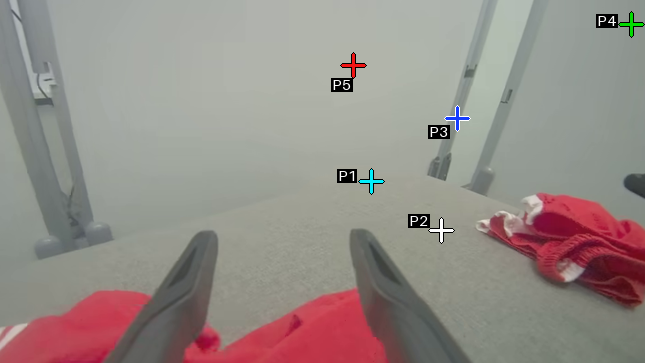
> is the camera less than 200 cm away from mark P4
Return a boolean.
True
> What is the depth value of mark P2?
39.4 cm.
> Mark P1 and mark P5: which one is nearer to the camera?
Mark P1.
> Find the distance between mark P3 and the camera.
109.2 cm.
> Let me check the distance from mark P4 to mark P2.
76.2 cm.
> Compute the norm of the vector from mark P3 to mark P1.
68.7 cm.
